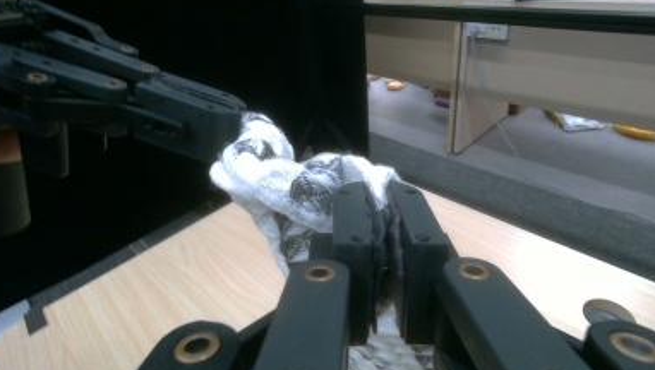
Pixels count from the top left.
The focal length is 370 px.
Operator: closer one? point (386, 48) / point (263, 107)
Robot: point (263, 107)
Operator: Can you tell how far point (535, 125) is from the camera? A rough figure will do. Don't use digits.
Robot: seven feet
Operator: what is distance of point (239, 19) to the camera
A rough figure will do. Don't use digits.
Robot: four feet
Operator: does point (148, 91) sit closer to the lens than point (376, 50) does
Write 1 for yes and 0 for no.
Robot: 1
